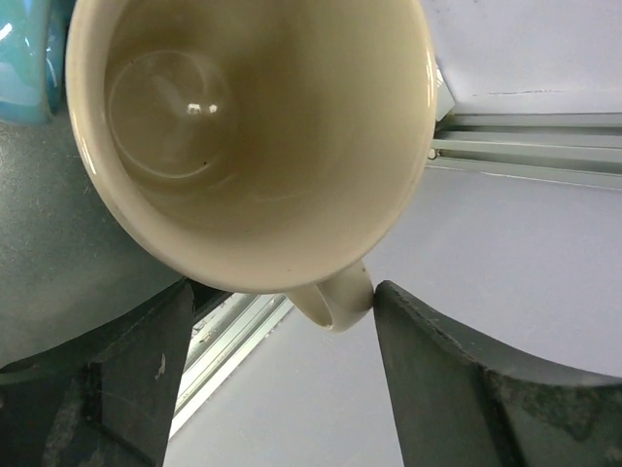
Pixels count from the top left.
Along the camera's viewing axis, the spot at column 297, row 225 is 14.0 centimeters out.
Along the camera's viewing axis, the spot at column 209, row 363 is 29.1 centimeters out.
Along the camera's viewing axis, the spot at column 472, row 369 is 7.4 centimeters out.
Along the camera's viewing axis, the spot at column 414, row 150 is 12.7 centimeters out.
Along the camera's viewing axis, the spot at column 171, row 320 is 11.9 centimeters out.
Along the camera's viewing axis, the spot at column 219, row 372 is 31.6 centimeters out.
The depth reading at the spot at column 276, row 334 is 32.7 centimeters.
